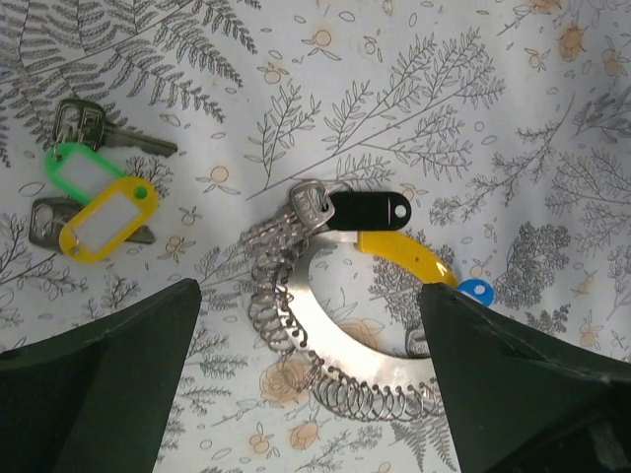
How close are the fingertips to the black-tagged key near [360, 211], distance-wise?
Answer:
Around 7.6 centimetres, I'd say.
How close are the fingertips to the yellow-tagged key near [119, 211], distance-wise?
Answer:
Around 9.8 centimetres, I'd say.
How close are the fingertips to the green-tagged key near [73, 167], distance-wise?
Answer:
Around 12.0 centimetres, I'd say.
How close are the fingertips to the blue-tagged key near [478, 290], distance-wise?
Answer:
Around 13.1 centimetres, I'd say.
